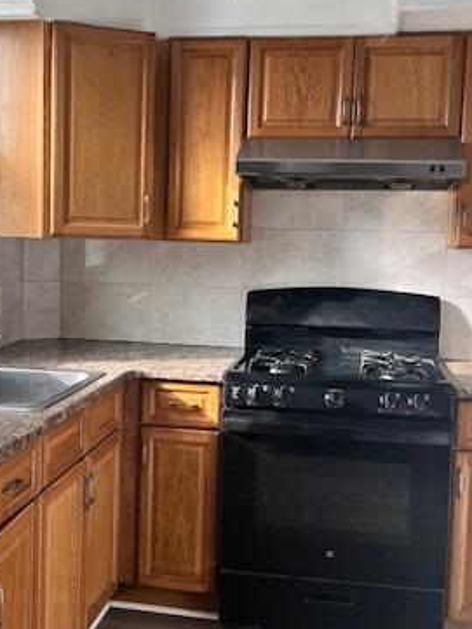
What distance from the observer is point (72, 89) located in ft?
9.58

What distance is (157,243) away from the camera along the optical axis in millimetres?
3418

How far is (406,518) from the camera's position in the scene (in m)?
2.74

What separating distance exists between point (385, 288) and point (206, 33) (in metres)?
1.23

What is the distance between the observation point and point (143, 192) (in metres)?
3.02

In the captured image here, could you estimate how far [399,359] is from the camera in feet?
10.2

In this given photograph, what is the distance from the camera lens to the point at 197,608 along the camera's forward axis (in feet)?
9.74

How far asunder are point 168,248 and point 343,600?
1.56m

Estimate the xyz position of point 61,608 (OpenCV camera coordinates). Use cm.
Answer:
(-51, 86, 234)

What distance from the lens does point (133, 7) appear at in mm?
3011

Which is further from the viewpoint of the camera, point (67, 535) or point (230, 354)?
point (230, 354)

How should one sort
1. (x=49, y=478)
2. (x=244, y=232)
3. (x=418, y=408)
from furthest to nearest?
(x=244, y=232) → (x=418, y=408) → (x=49, y=478)

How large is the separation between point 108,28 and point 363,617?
7.48ft

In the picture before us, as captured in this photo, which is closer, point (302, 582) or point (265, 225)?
point (302, 582)

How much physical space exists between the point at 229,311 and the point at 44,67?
122 centimetres

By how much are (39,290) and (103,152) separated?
77 cm

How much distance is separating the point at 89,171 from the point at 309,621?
179cm

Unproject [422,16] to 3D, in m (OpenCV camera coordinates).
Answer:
(0.63, -1.00, 2.73)

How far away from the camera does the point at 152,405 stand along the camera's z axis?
2869 mm

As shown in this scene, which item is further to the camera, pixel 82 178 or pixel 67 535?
pixel 82 178

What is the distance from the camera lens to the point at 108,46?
2950 millimetres

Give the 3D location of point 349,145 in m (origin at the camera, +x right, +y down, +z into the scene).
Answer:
(0.41, -0.61, 2.93)

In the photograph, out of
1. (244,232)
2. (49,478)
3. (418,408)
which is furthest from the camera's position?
(244,232)
